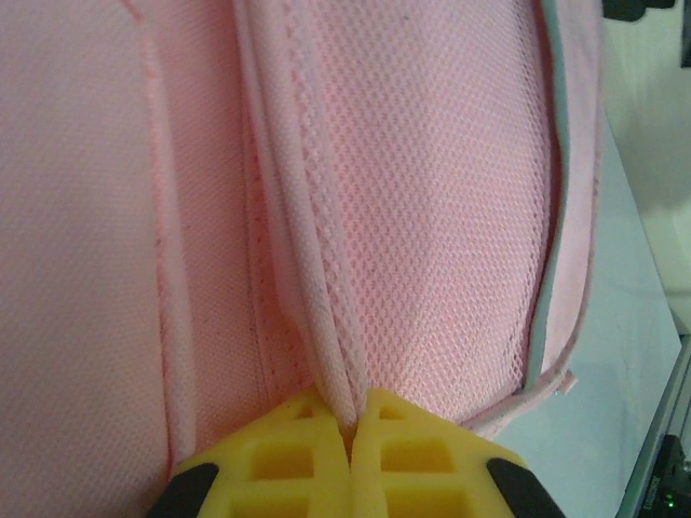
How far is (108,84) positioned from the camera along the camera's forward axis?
0.068 meters

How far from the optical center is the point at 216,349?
3.30 inches

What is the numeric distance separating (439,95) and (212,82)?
0.157 ft

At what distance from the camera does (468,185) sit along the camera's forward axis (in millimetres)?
101

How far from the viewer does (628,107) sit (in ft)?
1.860

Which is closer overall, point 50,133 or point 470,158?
point 50,133

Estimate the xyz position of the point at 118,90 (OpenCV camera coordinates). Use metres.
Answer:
(-0.038, -0.028, 0.070)

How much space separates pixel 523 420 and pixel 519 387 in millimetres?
184

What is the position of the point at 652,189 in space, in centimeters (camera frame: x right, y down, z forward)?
(42.5, -9.6, 58.2)

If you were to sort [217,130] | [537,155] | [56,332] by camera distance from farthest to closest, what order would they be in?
[537,155]
[217,130]
[56,332]

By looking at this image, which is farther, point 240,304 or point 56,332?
point 240,304

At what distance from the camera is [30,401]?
0.193ft

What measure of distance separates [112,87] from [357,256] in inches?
2.01

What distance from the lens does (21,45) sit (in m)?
0.061

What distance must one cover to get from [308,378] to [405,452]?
0.086 feet

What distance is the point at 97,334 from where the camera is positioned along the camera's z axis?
0.210 ft

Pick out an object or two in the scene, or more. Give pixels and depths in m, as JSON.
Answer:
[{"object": "student bag", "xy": [452, 194], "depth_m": 0.097}, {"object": "grey-green trim strip", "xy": [537, 323], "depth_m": 0.126}]

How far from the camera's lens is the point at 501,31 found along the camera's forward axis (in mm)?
107
